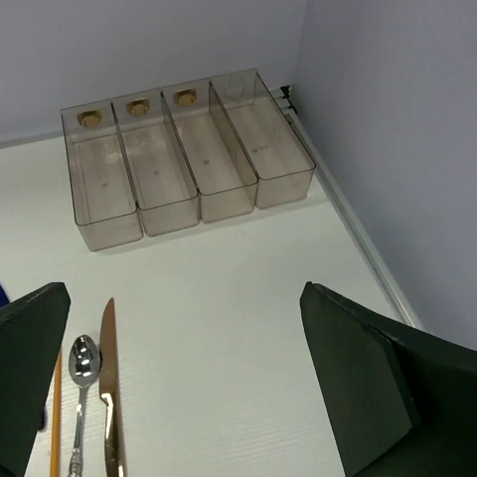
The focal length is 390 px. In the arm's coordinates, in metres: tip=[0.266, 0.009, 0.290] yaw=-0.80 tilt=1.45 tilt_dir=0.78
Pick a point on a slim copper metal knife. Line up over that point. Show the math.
Slim copper metal knife: at (108, 378)
Where the gripper would land: (201, 422)
Gap right in the image ≈ -0.099 m
Gap up in the image ≈ 0.045 m
Image right, in the arm's axes = (cos(yaw), sin(yaw)) = (cos(-0.80), sin(-0.80)) = (0.697, -0.717)
Image up, in the arm's axes = (-sin(yaw), cos(yaw)) = (0.717, 0.697)
Move = gap right * image right + gap up * image up = -0.099 * (0.697, -0.717) + 0.045 * (0.717, 0.697) = (-0.037, 0.102) m
Target = tip + move = (0.266, 0.009) + (-0.037, 0.102) = (0.229, 0.111) m
Distance to move = sqrt((-0.037)^2 + 0.102^2) = 0.109 m
Already lined up (within 0.02 m)? 0.109 >= 0.02, so no
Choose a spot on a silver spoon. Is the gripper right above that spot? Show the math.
Silver spoon: at (83, 363)
Where the gripper would land: (201, 422)
Gap right in the image ≈ -0.125 m
Gap up in the image ≈ 0.057 m
Image right, in the arm's axes = (cos(yaw), sin(yaw)) = (cos(-0.80), sin(-0.80)) = (0.697, -0.717)
Image up, in the arm's axes = (-sin(yaw), cos(yaw)) = (0.717, 0.697)
Move = gap right * image right + gap up * image up = -0.125 * (0.697, -0.717) + 0.057 * (0.717, 0.697) = (-0.046, 0.129) m
Target = tip + move = (0.266, 0.009) + (-0.046, 0.129) = (0.220, 0.138) m
Distance to move = sqrt((-0.046)^2 + 0.129^2) = 0.137 m
Lined up (within 0.02 m)? 0.137 >= 0.02, so no
